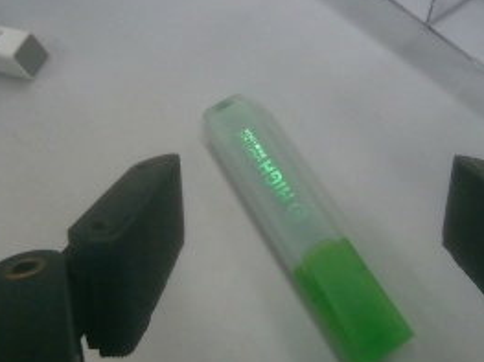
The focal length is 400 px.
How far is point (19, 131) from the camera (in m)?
0.202
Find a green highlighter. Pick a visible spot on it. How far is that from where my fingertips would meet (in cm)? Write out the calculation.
Where the fingertips would meet: at (309, 176), depth ≈ 11.2 cm
Green highlighter: at (302, 236), depth ≈ 14.6 cm
Ahead = object depth − fingertip depth = 14.6 − 11.2 = 3.4 cm
Right of the fingertips ≈ 0.0 cm
Down from the fingertips ≈ 2.4 cm
Straight-line distance = √(ahead² + right² + down²) = √(3.4² + 0.0² + 2.4²) = 4.2 cm
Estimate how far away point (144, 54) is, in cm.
21.8
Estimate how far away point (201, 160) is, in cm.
18.3
